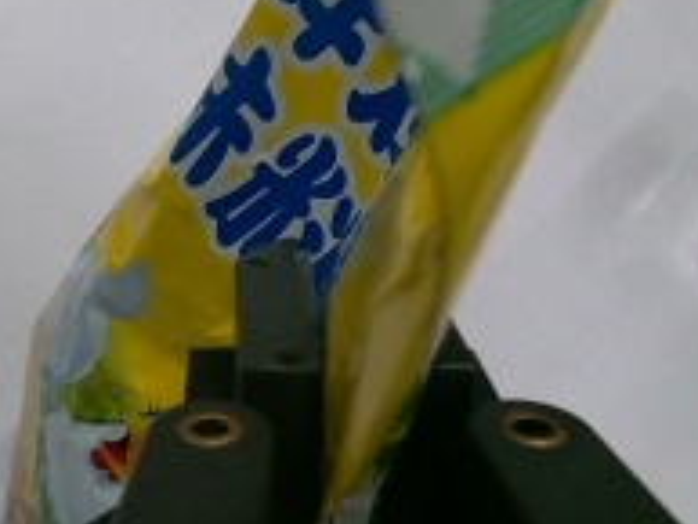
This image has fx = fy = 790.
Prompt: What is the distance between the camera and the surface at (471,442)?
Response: Approximately 75mm.

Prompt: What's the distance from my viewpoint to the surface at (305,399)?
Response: Approximately 81mm.

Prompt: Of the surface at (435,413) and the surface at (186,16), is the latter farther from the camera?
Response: Yes.

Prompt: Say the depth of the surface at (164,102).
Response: Approximately 271mm.

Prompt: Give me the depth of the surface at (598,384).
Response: Approximately 265mm.

